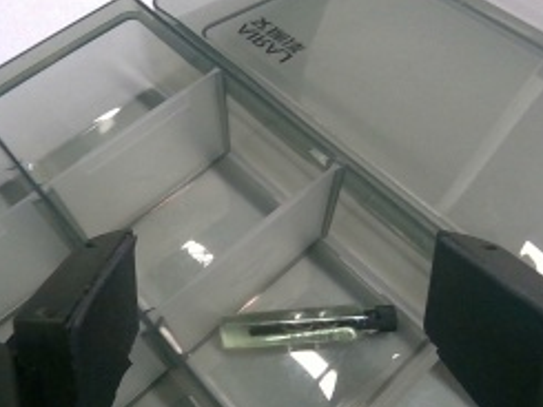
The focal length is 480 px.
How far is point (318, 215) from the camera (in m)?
0.14
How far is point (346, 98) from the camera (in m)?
0.19
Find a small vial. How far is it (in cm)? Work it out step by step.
Position in the image: (342, 324)
Endpoints: (220, 333), (394, 319)
Size in the image = √((394 − 220)² + (333 − 319)²) = 175 px
Physical size ≈ 5.2 cm
Distance = focal length × physical size / size in the image = 480 × 5.2 / 175 = 14.3 cm
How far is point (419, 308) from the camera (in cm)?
15.0
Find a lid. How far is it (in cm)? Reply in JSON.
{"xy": [537, 164], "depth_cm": 17.4}
